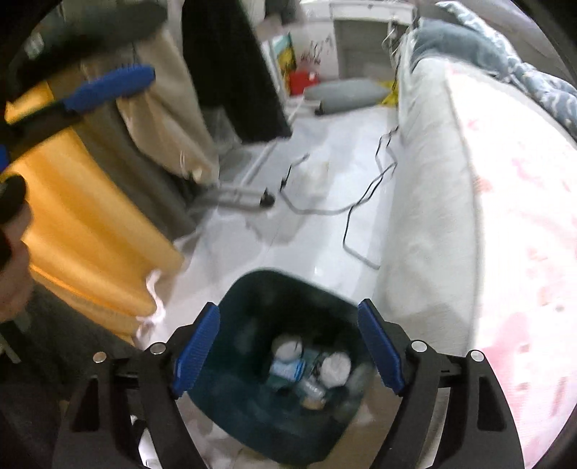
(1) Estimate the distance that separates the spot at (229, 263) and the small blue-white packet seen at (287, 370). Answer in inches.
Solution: Around 14.0 in
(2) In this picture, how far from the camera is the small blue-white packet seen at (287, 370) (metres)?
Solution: Around 0.449 m
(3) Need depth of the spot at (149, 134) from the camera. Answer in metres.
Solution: Around 0.361 m
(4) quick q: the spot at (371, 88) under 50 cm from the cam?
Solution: No
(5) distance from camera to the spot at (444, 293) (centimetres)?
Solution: Around 12.8 cm
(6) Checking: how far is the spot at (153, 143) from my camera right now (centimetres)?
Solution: Around 38.5 cm
